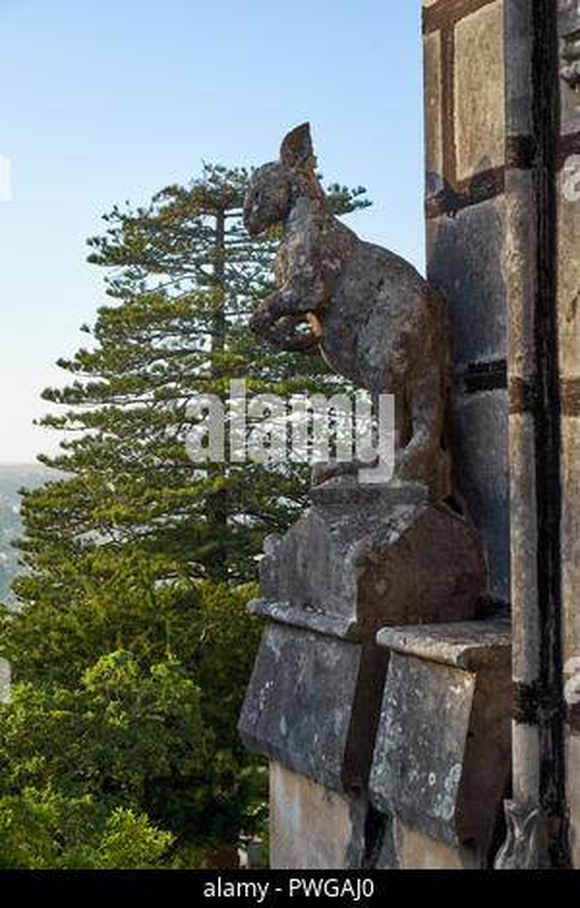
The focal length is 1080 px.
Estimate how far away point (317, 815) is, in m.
3.119
